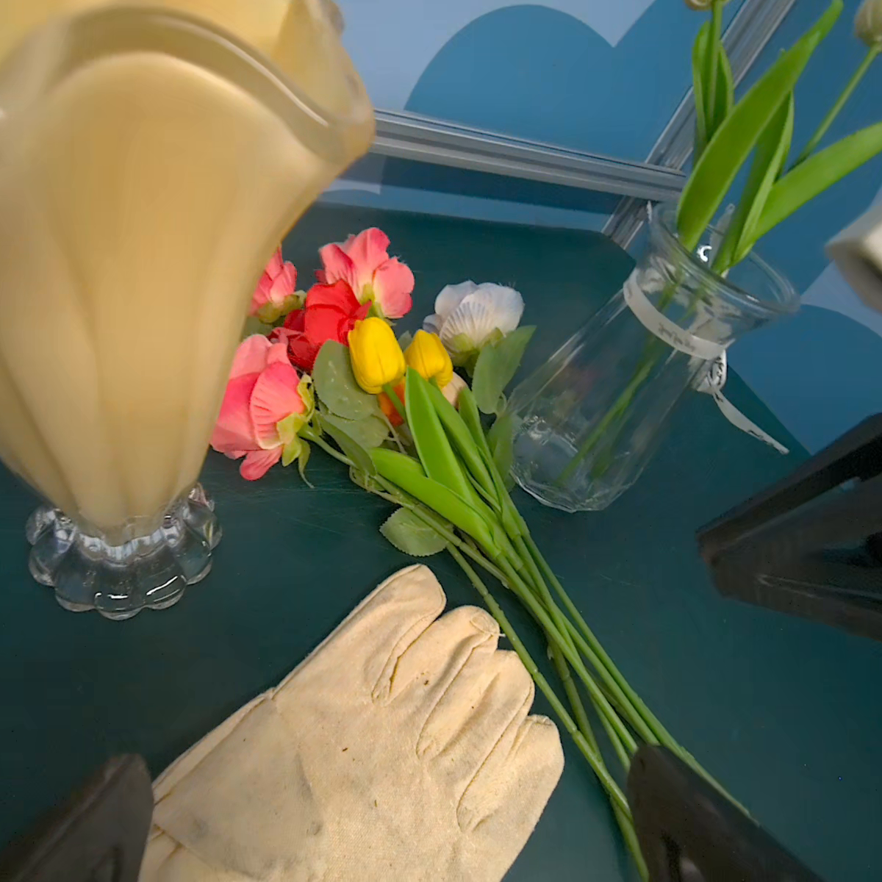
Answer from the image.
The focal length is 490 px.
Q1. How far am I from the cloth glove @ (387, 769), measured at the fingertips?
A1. 6.4 inches

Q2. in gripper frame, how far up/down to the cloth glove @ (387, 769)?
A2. 5.4 inches down

